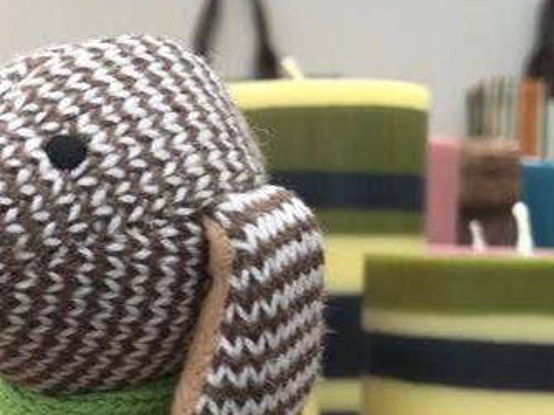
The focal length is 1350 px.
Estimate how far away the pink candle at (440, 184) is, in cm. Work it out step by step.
Edge pixels: (443, 137), (443, 246)
Actual size ≈ 5.5 cm
Size in pixels = 246 − 137 = 109 px
Depth = focal length × actual size ÷ size in pixels = 1350 × 5.5 ÷ 109 = 68.1 cm
